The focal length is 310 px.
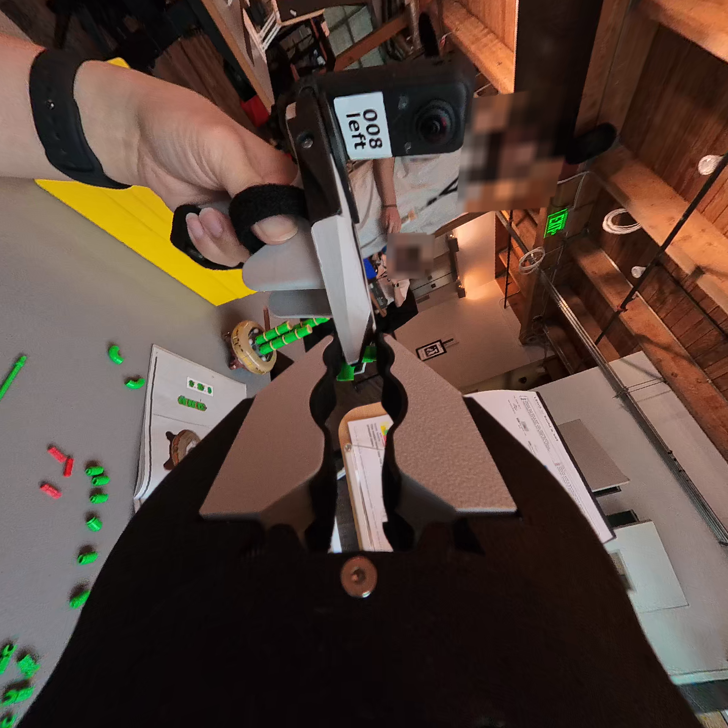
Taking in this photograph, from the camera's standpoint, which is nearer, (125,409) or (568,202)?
(125,409)

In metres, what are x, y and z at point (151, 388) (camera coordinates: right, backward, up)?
(-0.267, -0.383, -0.031)

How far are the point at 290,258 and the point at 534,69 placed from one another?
345.0 centimetres

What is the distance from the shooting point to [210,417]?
45.5cm

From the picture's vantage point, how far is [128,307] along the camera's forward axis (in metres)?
0.40

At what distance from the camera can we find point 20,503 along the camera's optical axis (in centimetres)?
24.1

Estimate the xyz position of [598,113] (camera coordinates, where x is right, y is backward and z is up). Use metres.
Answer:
(2.165, -2.825, 2.316)

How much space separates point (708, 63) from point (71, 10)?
375.7cm

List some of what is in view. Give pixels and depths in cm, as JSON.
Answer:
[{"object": "part-built bamboo model", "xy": [275, 339], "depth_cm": 54.8}]

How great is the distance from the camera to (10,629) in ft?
0.70

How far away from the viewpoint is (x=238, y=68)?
4.144ft

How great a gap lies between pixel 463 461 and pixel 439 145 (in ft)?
0.66

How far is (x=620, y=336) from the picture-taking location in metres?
4.30

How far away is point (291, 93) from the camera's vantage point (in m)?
0.18

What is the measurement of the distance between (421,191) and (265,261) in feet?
5.40

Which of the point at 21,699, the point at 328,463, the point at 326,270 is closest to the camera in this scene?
the point at 328,463

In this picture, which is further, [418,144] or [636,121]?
[636,121]

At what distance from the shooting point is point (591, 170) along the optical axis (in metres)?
3.19
